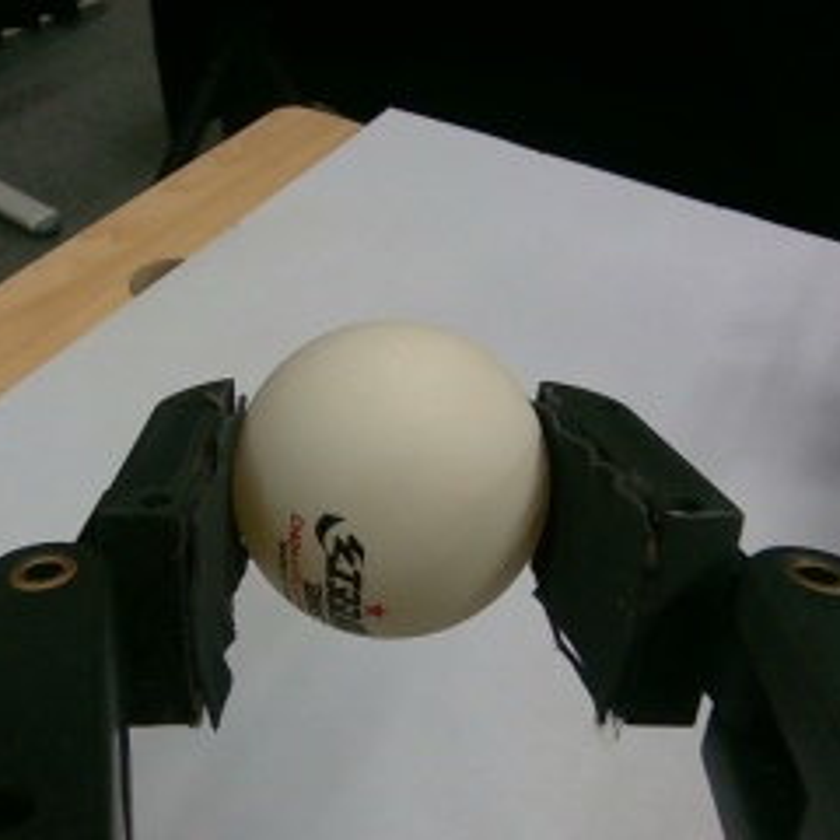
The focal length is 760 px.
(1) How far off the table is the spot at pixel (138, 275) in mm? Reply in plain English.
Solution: Its height is 0 mm.
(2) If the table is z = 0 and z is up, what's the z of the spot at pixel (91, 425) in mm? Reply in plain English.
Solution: Its height is 33 mm.
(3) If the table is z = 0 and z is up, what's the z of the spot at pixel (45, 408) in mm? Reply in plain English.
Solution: Its height is 30 mm.
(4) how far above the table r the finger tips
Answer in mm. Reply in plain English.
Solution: The tips are 233 mm up.
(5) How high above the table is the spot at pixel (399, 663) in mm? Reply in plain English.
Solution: It's 52 mm up.
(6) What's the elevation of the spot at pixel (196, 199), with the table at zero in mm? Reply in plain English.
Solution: Its height is 0 mm.
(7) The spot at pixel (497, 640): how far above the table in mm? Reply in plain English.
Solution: It's 54 mm up.
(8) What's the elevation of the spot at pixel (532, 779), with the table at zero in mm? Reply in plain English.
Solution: Its height is 58 mm.
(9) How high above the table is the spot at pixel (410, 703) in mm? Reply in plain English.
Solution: It's 53 mm up.
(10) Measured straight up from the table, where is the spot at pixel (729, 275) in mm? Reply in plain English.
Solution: Its height is 59 mm.
